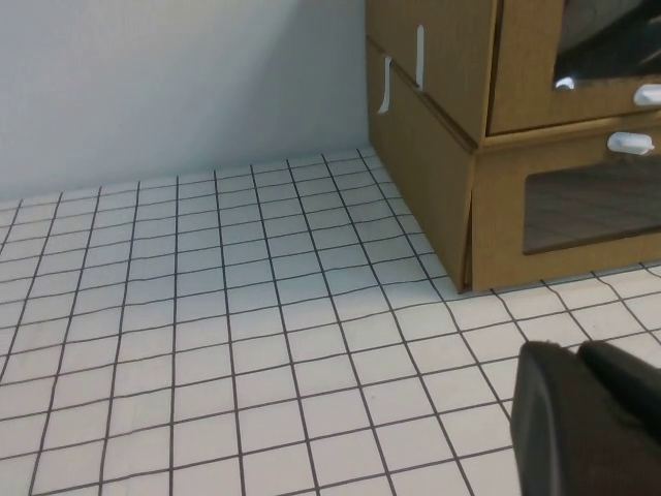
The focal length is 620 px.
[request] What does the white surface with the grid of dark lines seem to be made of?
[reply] Square tiles
[request] The wooden cabinet located at <522, 62> or the grey wall located at <177, 84>: which one is farther away from the camera?
[reply] The grey wall.
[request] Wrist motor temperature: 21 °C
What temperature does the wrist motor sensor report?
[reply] 21 °C
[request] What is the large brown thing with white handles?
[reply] It looks like a cabinet.
[request] Tell me how far into the scene point <617, 436> sits, measured from the camera. Roughly is fine.
[reply] 83 mm.
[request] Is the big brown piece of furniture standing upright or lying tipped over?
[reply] It is standing upright.
